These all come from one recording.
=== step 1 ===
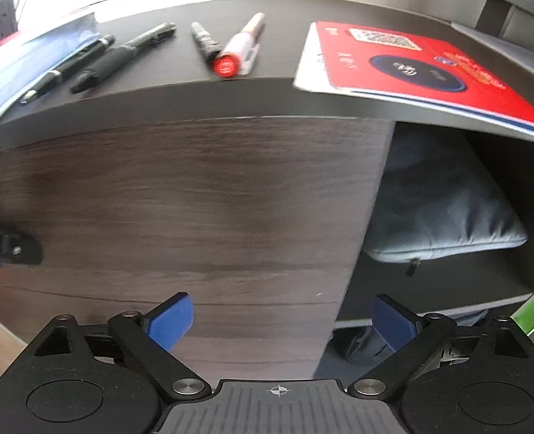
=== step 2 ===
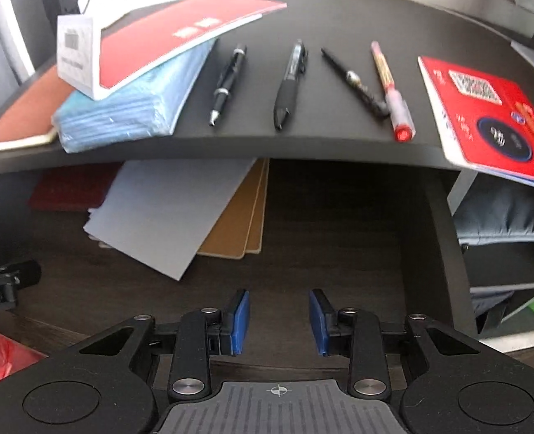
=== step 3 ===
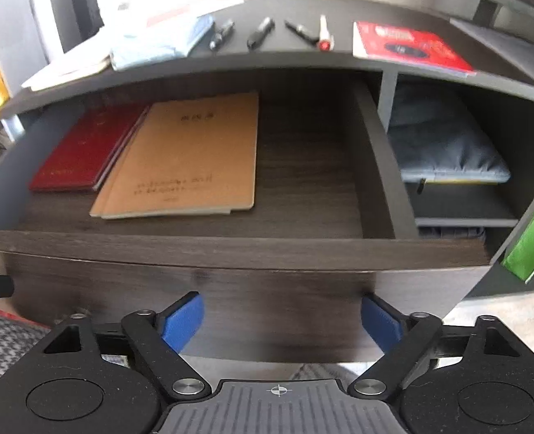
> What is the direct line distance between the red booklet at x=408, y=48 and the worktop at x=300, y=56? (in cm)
About 13.2 centimetres.
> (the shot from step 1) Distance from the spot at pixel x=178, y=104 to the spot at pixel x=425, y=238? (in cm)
About 31.4 centimetres.
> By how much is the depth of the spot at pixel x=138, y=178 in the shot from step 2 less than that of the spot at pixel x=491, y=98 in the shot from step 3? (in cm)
13.2 centimetres.
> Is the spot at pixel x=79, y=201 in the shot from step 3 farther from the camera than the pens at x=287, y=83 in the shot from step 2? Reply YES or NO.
YES.
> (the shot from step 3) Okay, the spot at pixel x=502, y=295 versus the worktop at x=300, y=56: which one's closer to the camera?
The worktop at x=300, y=56.
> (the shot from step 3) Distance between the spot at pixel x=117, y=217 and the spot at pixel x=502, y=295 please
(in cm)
About 83.1 centimetres.
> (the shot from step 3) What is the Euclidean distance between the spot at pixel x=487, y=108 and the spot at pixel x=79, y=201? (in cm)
About 76.4 centimetres.
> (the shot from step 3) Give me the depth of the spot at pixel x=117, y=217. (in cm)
About 33.4 centimetres.
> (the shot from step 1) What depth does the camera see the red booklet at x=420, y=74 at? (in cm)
About 12.5 centimetres.
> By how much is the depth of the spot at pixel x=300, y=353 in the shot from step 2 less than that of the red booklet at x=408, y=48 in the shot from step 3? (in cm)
5.3 centimetres.
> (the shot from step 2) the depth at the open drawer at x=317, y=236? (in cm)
About 30.0 centimetres.
